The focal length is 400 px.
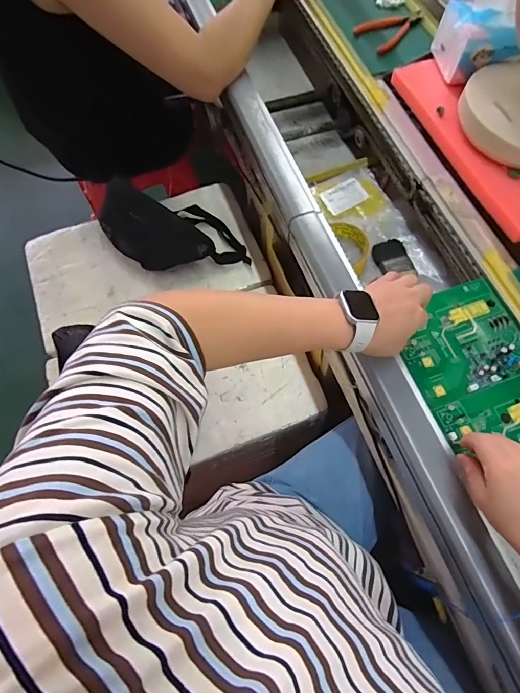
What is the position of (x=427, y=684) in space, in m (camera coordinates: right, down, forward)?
(0.118, 0.239, 0.260)

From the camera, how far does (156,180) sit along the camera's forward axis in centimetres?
112.6

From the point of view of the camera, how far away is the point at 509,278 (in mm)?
502

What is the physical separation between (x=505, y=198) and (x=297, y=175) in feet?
0.946

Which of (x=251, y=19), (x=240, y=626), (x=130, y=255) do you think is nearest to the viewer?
(x=240, y=626)

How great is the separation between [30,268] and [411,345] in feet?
2.463

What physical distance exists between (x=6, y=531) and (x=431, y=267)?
2.023ft

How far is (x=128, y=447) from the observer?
0.240 meters

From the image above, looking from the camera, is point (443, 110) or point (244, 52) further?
point (244, 52)

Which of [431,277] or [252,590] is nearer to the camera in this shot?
[252,590]

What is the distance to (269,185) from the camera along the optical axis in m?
0.619

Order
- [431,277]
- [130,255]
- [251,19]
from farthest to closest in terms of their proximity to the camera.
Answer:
[130,255] > [251,19] > [431,277]

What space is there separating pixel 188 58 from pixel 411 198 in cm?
40.2

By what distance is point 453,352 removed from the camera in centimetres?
47.7

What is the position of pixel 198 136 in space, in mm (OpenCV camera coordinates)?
(-140, -488, 980)

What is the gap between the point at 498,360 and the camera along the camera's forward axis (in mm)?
465

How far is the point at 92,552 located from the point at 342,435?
0.476 m

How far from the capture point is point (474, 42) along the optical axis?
0.564 m

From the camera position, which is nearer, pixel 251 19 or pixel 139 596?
pixel 139 596

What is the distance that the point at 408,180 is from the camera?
2.011 ft

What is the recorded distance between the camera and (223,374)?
2.349ft

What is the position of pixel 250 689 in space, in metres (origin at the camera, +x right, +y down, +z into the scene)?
(-0.004, 0.163, 0.181)

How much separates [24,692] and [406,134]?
729 millimetres
